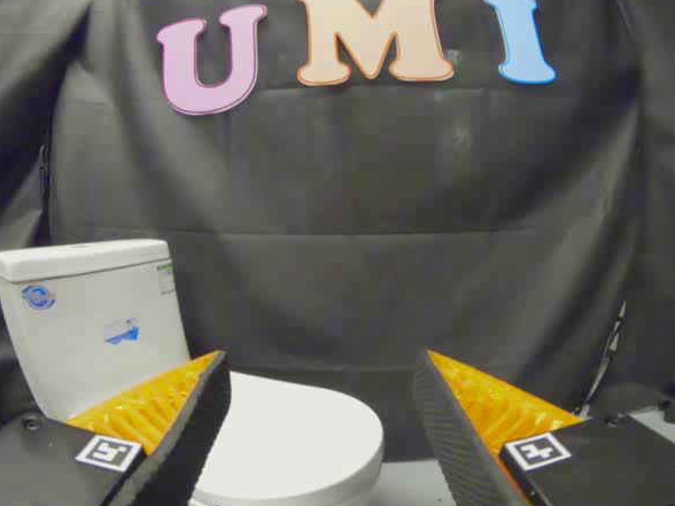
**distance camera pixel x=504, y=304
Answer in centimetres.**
~81.3 centimetres.

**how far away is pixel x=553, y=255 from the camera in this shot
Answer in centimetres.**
~77.7 centimetres.

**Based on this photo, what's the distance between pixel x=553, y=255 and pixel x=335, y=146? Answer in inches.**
~22.7 inches.

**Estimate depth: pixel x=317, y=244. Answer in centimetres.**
~81.2 centimetres.

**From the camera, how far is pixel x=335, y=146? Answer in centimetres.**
~75.7 centimetres.

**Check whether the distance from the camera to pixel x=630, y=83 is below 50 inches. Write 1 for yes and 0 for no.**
1

